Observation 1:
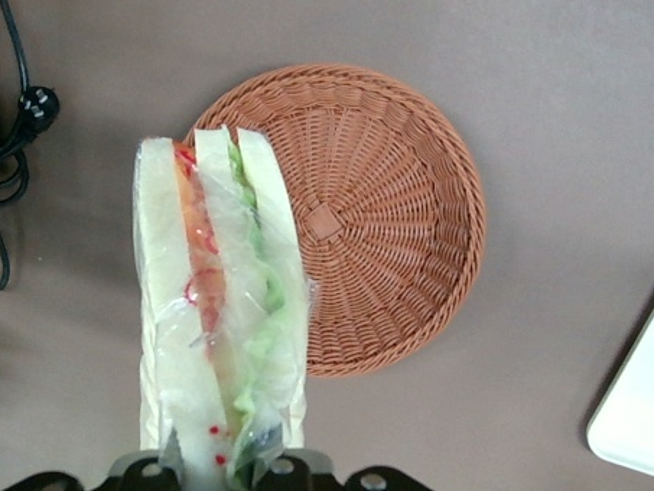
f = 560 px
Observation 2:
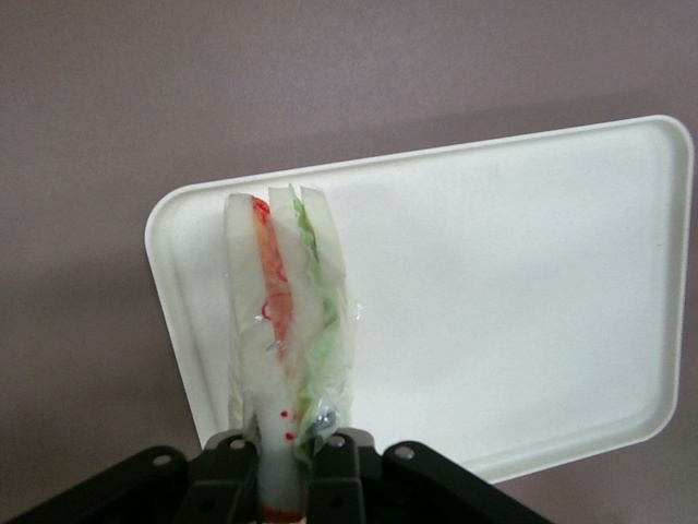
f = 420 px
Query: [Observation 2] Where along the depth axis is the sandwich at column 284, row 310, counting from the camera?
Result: Approximately 13.3 centimetres
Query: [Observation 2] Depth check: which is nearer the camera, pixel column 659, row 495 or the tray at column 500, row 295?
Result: The tray at column 500, row 295
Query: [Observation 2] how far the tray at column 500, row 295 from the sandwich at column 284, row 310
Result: Approximately 22.4 centimetres
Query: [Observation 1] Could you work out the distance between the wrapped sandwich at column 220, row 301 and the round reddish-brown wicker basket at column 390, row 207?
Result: Approximately 41.7 centimetres
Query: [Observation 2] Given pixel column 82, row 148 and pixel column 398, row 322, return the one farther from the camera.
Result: Pixel column 398, row 322
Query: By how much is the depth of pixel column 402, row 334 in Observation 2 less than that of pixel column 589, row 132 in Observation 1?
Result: 22.2 centimetres
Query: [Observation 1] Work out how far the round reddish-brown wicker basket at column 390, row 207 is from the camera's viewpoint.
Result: Approximately 54.0 centimetres
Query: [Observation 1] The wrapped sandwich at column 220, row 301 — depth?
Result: Approximately 13.5 centimetres
